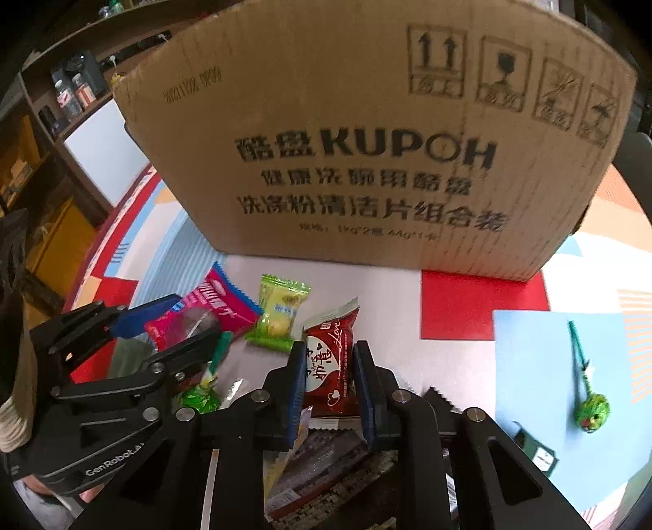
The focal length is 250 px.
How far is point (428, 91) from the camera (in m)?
0.055
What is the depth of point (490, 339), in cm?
12.0
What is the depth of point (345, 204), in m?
0.111
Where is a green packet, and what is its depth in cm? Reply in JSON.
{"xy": [281, 297], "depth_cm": 14.7}
